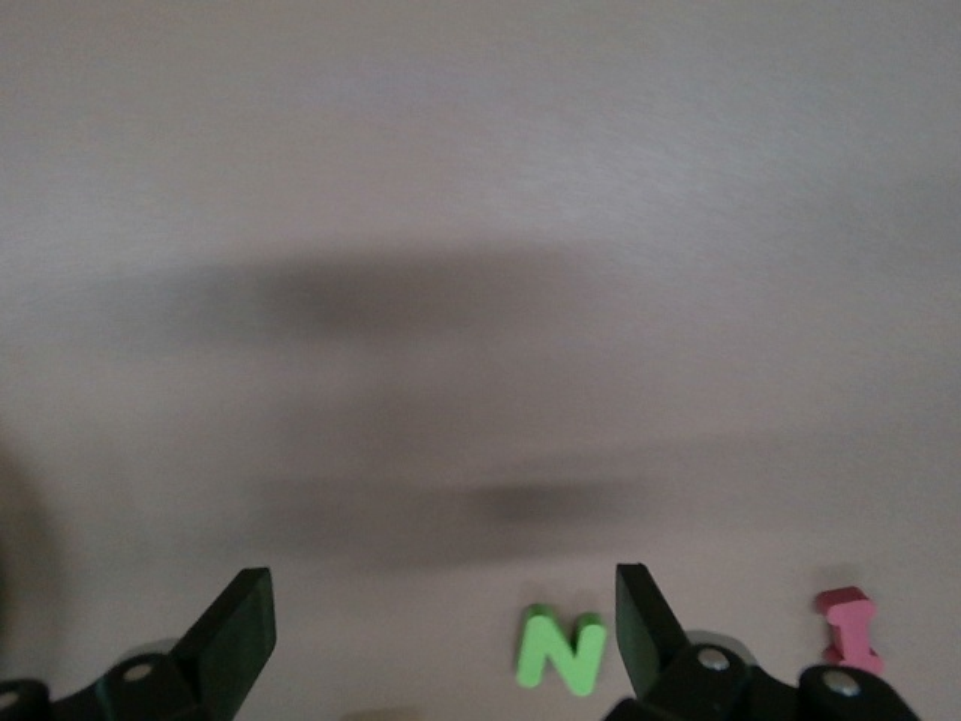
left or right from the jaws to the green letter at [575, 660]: right
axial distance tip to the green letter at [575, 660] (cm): 5
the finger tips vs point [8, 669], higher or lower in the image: higher
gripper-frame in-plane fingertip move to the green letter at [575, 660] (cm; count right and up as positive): [5, -6]
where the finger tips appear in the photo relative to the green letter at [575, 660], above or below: above
